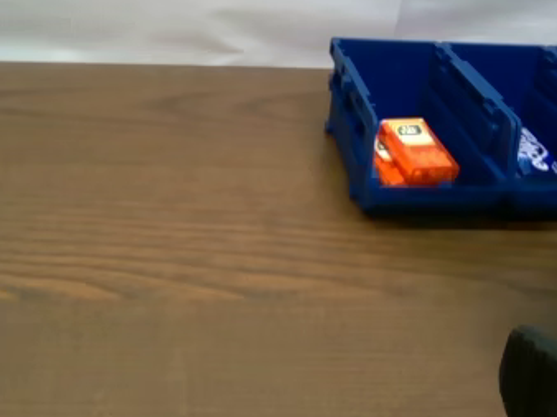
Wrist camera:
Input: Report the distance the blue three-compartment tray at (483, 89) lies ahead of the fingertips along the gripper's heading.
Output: Approx. 0.313 m.
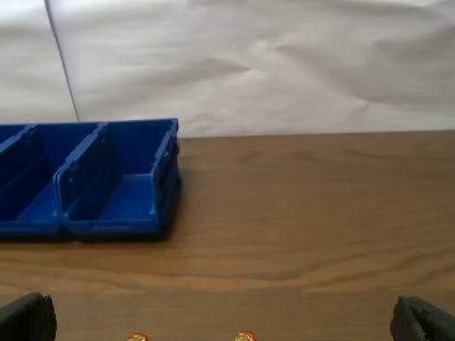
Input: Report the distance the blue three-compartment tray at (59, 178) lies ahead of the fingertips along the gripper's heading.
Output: Approx. 0.241 m.
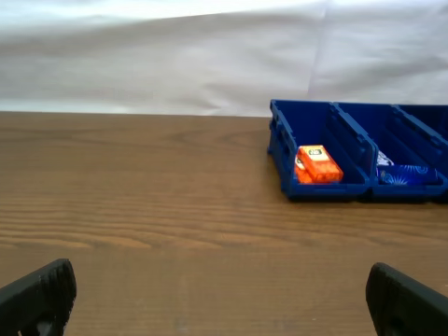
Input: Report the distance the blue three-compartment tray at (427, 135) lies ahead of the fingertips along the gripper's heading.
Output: Approx. 0.318 m.
